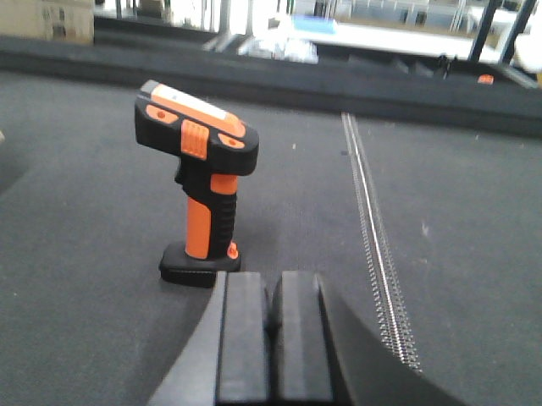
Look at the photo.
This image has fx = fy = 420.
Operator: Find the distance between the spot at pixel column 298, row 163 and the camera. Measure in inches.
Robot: approximately 26.0 in
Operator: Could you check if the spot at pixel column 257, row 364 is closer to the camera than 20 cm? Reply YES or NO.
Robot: YES
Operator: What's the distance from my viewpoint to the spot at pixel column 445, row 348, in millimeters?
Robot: approximately 366 mm
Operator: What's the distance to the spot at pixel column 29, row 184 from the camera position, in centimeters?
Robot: approximately 52.8 cm
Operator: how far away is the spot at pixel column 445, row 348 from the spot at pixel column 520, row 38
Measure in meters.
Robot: approximately 1.489 m
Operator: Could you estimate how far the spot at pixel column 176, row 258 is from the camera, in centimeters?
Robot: approximately 39.9 cm
